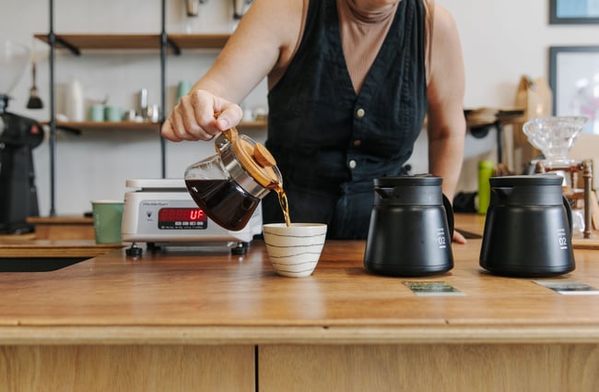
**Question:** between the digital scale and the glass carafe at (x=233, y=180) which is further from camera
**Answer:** digital scale

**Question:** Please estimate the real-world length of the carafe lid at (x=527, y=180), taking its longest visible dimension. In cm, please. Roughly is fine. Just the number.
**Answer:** 12

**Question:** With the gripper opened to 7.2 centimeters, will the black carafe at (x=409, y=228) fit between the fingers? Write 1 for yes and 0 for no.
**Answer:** 0

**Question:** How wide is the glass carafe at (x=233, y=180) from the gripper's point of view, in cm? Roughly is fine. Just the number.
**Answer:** 11

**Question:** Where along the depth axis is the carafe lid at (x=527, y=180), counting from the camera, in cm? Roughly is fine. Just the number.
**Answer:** 134

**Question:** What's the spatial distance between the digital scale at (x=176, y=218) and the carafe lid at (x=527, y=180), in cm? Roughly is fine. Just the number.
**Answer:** 71

